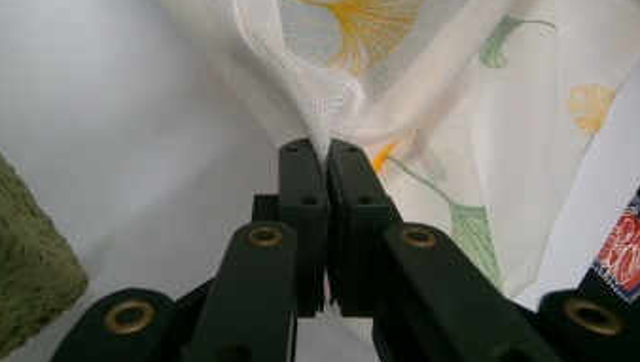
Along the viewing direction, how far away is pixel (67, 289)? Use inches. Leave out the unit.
3.9
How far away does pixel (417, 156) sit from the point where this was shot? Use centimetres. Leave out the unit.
18.4
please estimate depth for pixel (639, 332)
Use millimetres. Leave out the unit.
60
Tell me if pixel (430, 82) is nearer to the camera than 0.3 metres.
Yes.
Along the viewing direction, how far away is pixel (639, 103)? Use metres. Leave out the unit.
0.270
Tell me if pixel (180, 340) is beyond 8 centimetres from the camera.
No.
